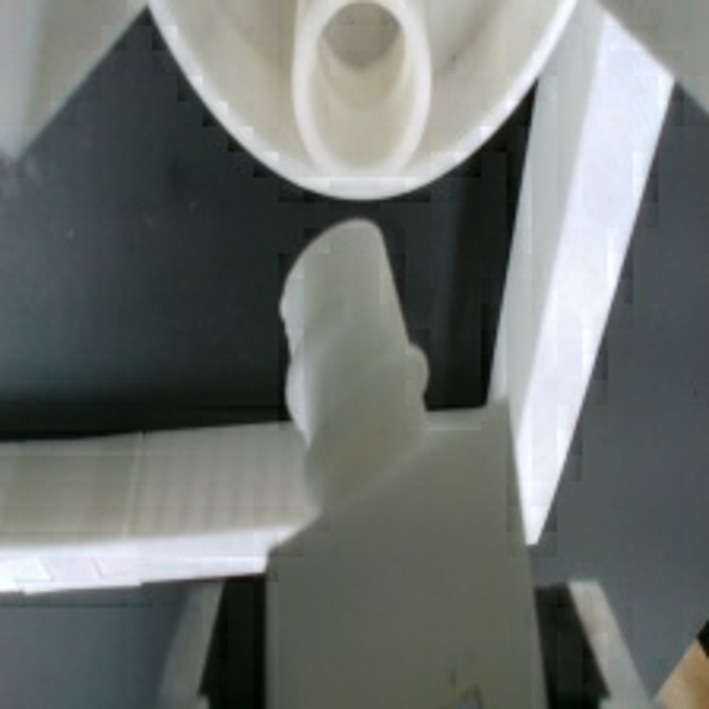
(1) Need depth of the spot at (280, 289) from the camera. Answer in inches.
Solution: 7.4 inches
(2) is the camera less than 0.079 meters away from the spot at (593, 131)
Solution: no
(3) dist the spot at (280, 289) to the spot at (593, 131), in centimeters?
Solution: 11.0 centimeters
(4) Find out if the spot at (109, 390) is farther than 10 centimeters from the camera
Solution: yes
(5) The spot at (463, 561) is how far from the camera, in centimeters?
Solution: 7.2 centimeters
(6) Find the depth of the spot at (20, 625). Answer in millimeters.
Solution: 296 millimeters
